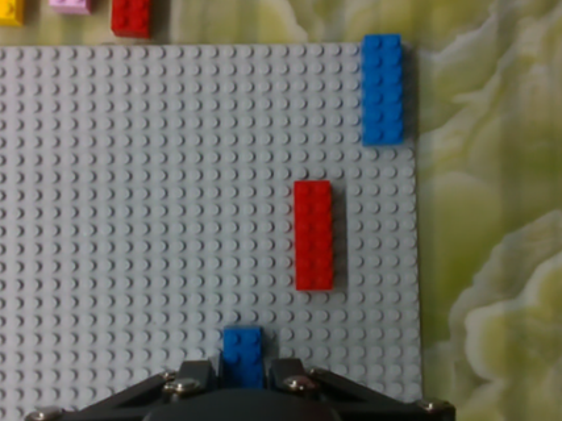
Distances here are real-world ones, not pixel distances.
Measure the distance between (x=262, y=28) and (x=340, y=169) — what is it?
0.073m

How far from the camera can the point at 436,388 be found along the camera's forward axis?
10.58 inches

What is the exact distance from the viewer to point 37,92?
0.261 metres

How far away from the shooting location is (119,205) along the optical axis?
26.3cm

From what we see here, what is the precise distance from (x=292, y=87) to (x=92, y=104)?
9.0 centimetres

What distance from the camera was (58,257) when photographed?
261 mm

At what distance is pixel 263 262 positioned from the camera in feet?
0.867

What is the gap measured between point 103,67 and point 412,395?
20.0cm

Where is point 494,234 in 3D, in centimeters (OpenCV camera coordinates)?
(9.6, 1.1, 27.3)

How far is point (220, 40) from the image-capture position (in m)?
0.269

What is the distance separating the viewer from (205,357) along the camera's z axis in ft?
0.863

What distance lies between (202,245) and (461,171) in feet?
0.398

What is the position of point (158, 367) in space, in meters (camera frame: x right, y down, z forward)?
(-0.054, 0.069, 0.260)

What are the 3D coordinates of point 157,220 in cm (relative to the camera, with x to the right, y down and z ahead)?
(-5.5, 0.4, 26.4)

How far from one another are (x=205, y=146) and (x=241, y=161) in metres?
0.017

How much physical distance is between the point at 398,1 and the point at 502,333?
0.514 feet

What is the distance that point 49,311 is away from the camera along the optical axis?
25.9cm

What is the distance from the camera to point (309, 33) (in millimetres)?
271
